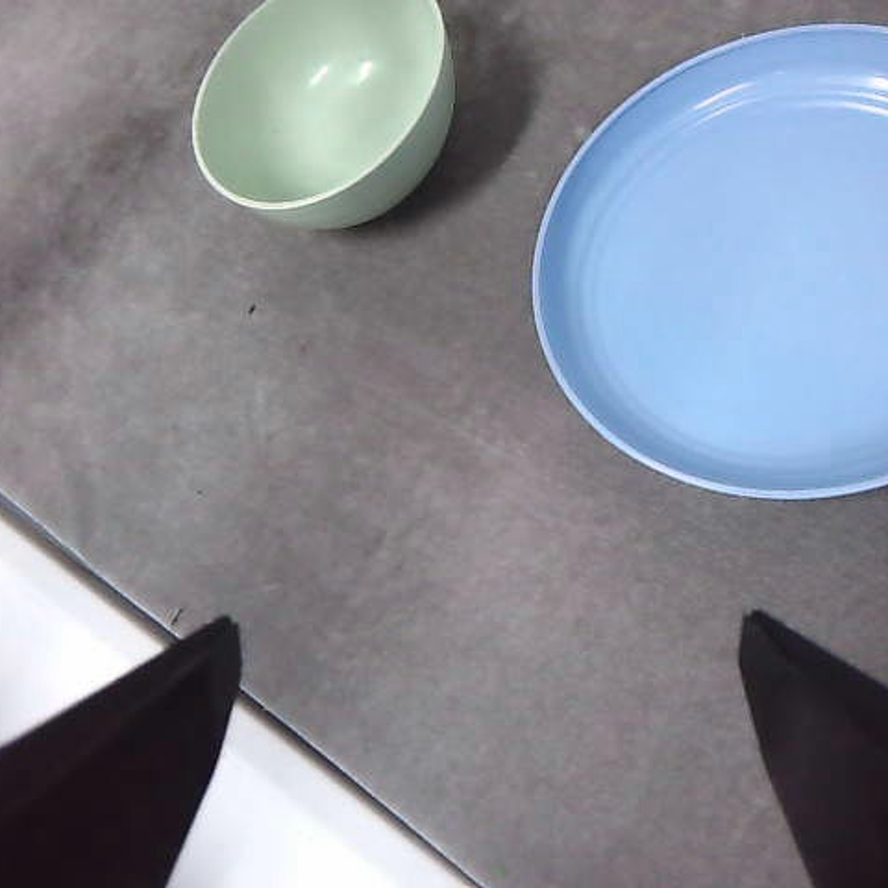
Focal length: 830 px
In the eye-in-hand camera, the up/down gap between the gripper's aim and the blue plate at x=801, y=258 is 1.9 cm up.
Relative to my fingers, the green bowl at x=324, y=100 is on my left.
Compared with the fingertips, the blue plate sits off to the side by 12.6 cm right.
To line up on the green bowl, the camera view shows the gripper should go up.
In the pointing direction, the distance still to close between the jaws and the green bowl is 38.5 cm.
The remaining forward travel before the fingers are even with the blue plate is 24.0 cm.
